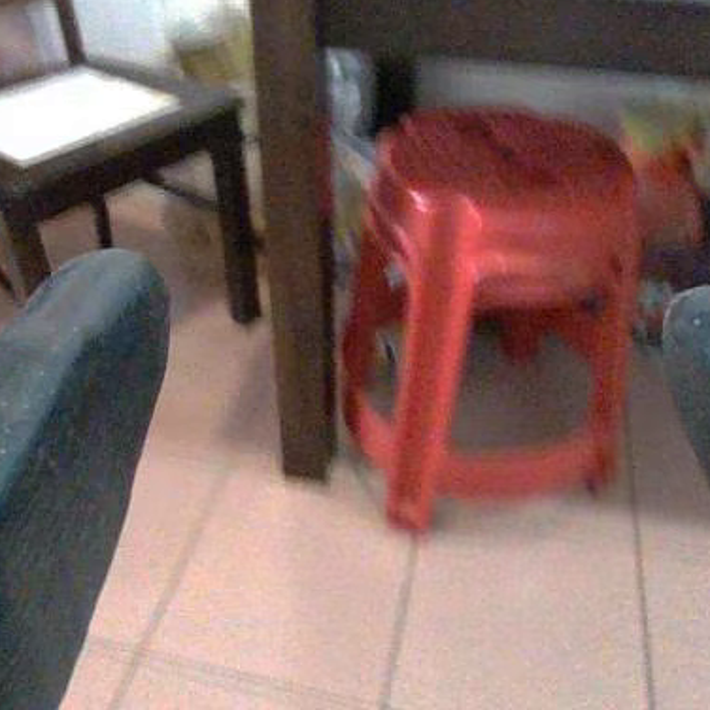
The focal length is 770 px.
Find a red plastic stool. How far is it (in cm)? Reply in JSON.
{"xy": [501, 210], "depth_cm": 79.0}
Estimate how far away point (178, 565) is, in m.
0.949
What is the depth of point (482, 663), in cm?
85.9
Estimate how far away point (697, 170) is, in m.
1.137
